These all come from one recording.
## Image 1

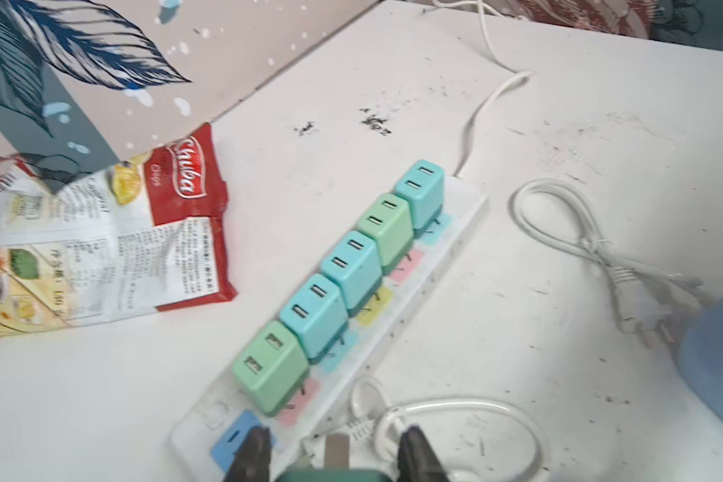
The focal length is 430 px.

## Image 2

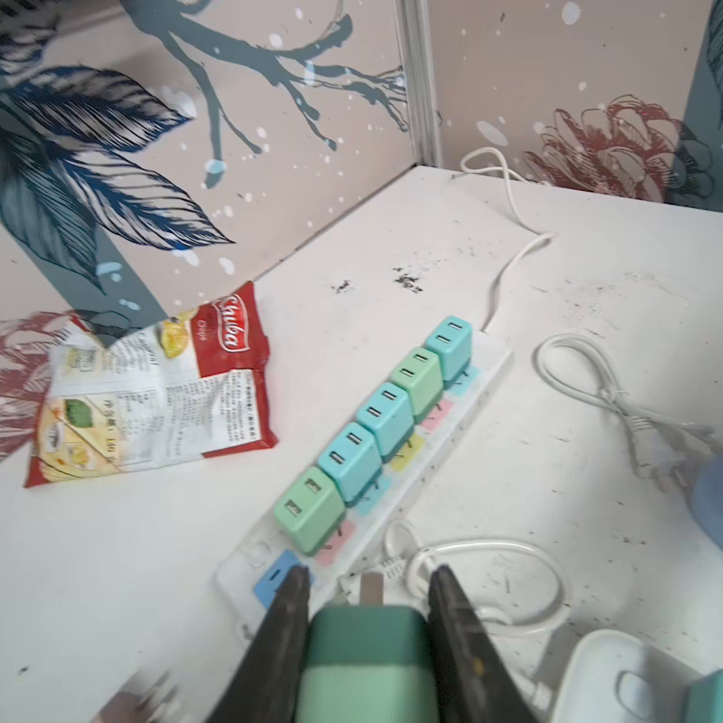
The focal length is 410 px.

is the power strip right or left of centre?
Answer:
left
